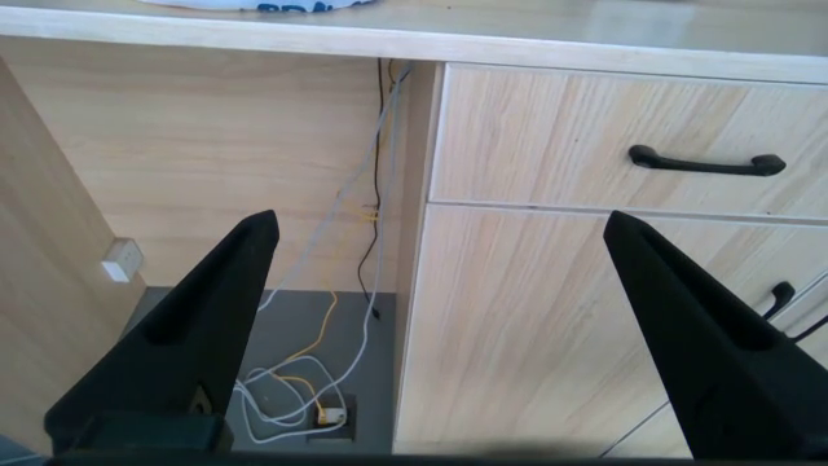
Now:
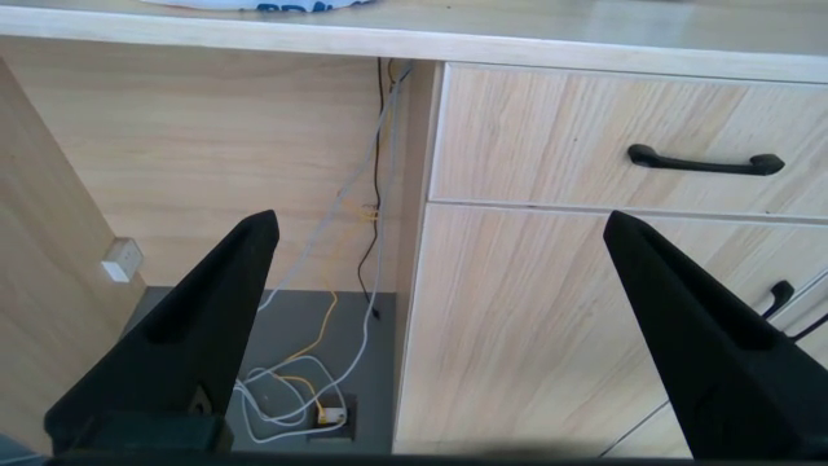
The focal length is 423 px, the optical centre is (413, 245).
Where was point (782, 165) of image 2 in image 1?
[783, 165]
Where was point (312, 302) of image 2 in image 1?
[312, 302]
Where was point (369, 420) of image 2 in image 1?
[369, 420]
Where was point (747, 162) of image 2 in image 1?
[748, 163]
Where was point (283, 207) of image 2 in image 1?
[283, 207]
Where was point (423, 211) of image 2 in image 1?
[423, 212]
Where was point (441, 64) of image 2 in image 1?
[442, 64]
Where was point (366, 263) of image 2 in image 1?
[366, 263]
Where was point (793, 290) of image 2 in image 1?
[794, 291]
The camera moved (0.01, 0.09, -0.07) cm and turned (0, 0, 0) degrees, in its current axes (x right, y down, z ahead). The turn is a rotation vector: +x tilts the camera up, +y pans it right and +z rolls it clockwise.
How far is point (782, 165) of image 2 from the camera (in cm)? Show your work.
Match in image 1: (783, 165)
Lens distortion: small
Corrected for the turn = (783, 165) rotated by (0, 0, 0) degrees = (783, 165)
Parallax in x = 783 - 782 = 1 px, too small to triangulate
Depth: about 34.1 cm
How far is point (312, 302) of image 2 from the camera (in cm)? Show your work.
Match in image 1: (312, 302)
Lens distortion: small
Corrected for the turn = (312, 302) rotated by (0, 0, 0) degrees = (312, 302)
Parallax in x = 312 - 312 = 0 px, too small to triangulate
Depth: about 113.1 cm
